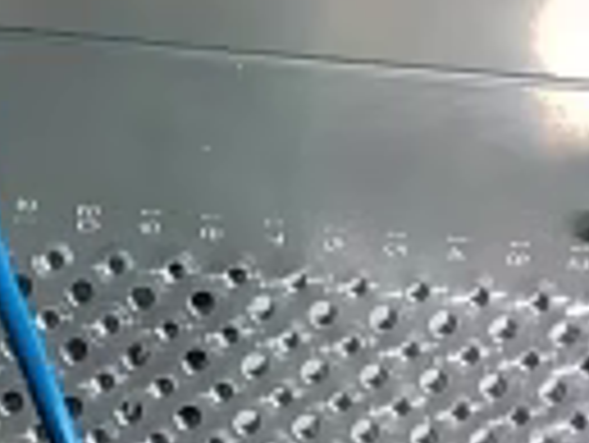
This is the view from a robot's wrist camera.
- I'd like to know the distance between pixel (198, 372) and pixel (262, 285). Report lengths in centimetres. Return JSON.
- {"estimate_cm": 3.6}
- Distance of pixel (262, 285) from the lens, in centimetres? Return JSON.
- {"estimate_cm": 45.1}
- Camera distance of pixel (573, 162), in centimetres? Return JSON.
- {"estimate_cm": 45.6}
